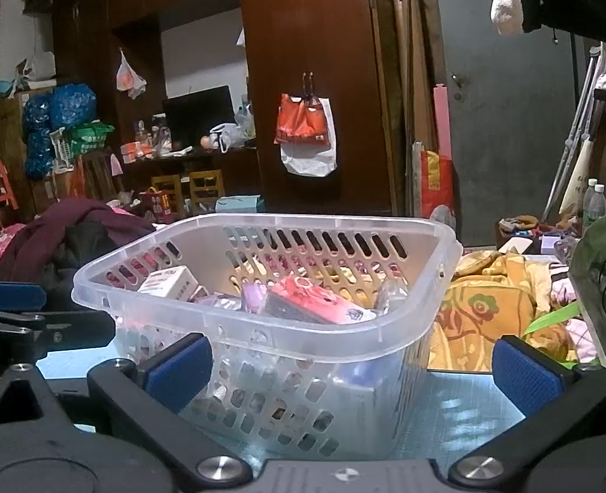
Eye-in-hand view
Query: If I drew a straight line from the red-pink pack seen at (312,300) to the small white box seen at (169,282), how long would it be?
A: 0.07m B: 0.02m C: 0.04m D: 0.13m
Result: D
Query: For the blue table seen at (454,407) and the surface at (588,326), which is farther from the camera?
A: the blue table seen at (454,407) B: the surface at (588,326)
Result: B
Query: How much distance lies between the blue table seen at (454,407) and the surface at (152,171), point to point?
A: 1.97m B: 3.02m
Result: B
